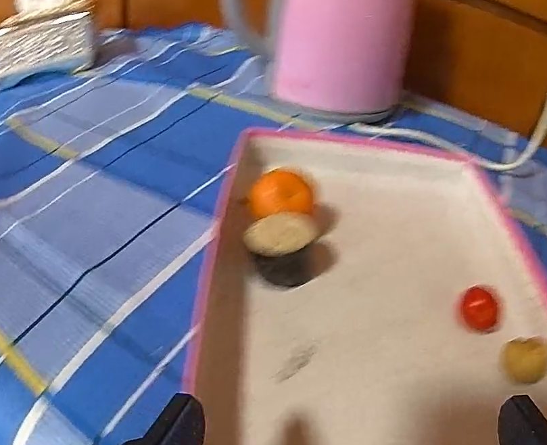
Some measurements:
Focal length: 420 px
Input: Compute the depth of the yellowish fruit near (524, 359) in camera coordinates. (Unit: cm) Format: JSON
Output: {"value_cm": 17.2}
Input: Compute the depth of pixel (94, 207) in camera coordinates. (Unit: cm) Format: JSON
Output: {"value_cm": 28.8}
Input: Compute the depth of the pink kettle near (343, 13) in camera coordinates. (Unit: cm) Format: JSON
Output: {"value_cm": 34.5}
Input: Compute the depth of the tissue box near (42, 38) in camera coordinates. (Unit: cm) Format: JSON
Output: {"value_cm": 50.2}
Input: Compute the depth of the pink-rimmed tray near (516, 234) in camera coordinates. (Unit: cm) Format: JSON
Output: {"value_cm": 24.3}
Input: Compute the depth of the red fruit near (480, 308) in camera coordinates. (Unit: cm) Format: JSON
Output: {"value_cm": 19.9}
